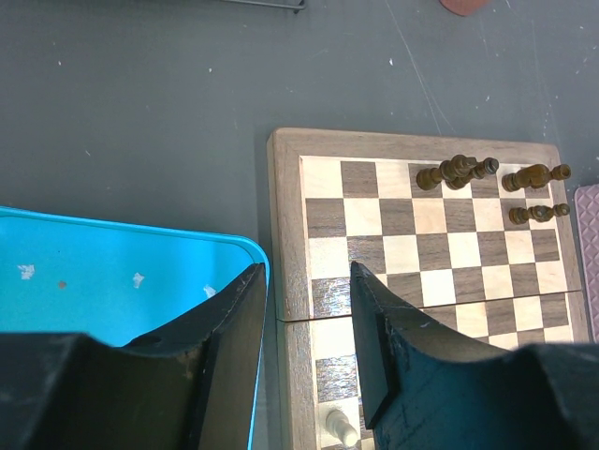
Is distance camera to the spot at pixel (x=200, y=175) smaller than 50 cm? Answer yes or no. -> yes
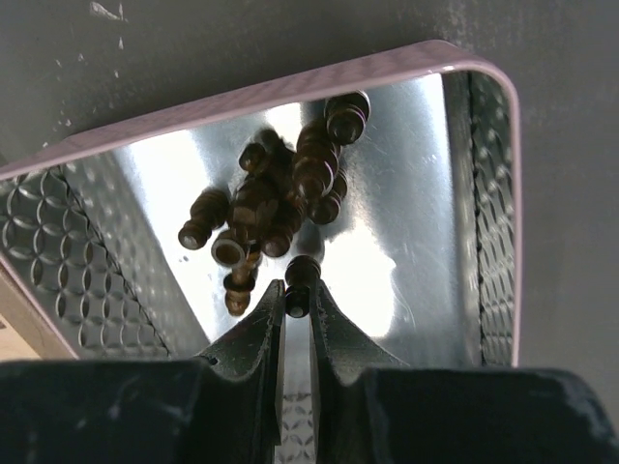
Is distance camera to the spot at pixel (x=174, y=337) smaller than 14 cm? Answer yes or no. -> no
